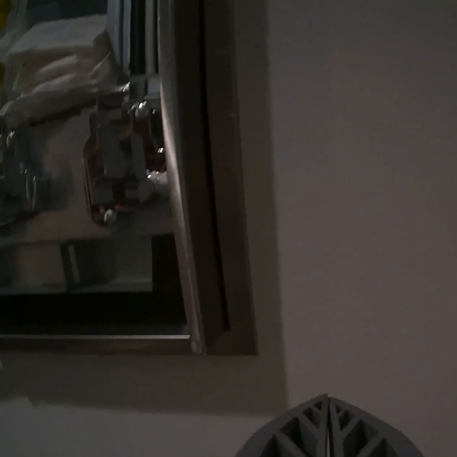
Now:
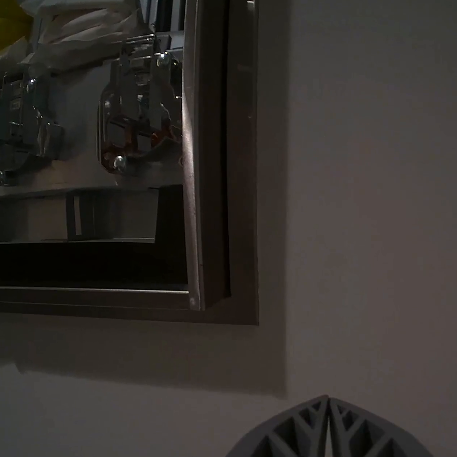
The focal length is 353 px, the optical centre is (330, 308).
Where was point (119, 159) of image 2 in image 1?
[108, 213]
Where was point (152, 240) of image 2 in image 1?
[149, 284]
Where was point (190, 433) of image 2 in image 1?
[201, 452]
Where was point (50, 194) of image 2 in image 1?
[44, 242]
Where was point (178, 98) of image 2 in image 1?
[161, 150]
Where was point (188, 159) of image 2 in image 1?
[178, 213]
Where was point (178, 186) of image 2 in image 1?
[170, 236]
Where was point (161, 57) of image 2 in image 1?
[139, 108]
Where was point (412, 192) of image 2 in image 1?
[398, 222]
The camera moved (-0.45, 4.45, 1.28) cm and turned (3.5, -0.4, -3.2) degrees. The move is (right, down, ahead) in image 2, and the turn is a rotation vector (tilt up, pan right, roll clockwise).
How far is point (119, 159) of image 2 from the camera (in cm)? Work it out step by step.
Same point in image 1: (108, 213)
Lens distortion: too large to triangulate
Estimated depth ≈ 23.9 cm
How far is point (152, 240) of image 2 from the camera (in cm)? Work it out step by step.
Same point in image 1: (149, 284)
Lens distortion: too large to triangulate
Estimated depth ≈ 26.2 cm
